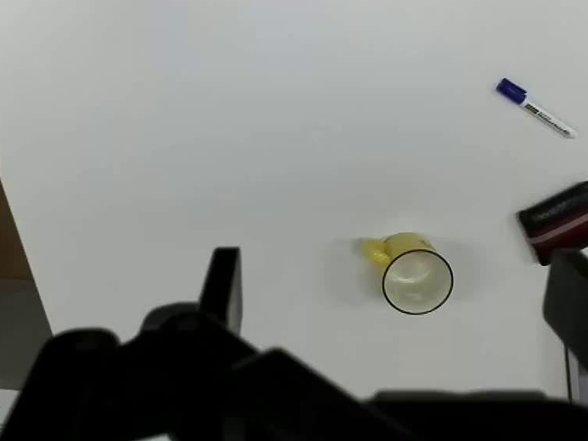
If this image were mirrored left-to-right, would the mug then be to the left or right of the wallet?

right

If this photo were rotated a quarter turn counterclockwise, would the wallet end up above or below the mug?

above

